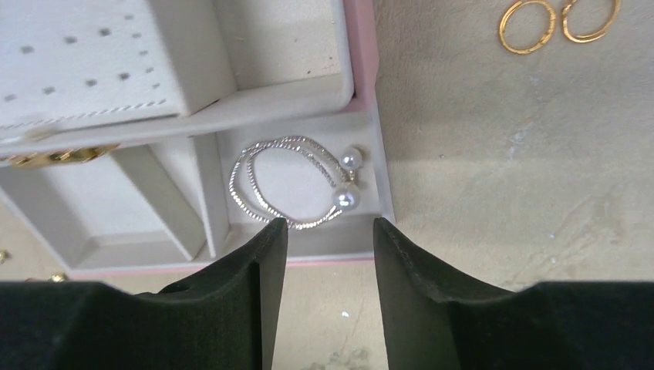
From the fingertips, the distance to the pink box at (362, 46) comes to 0.085 meters.
